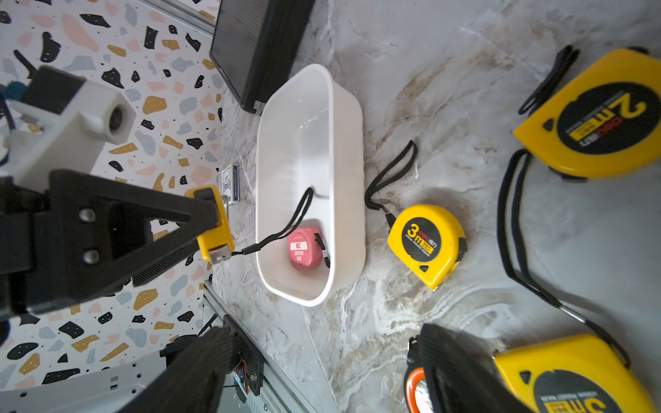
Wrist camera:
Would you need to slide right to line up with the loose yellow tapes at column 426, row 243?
yes
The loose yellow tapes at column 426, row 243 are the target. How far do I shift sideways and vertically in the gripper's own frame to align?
right 8.0 cm, down 2.2 cm
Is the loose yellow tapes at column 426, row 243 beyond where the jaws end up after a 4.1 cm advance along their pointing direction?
yes
